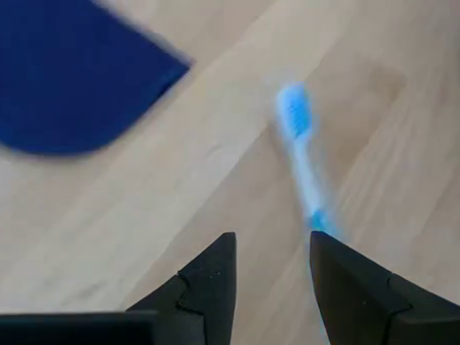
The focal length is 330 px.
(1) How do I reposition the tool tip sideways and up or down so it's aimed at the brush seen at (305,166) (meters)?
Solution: right: 0.022 and up: 0.007
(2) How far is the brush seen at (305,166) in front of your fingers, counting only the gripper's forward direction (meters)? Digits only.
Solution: 0.065
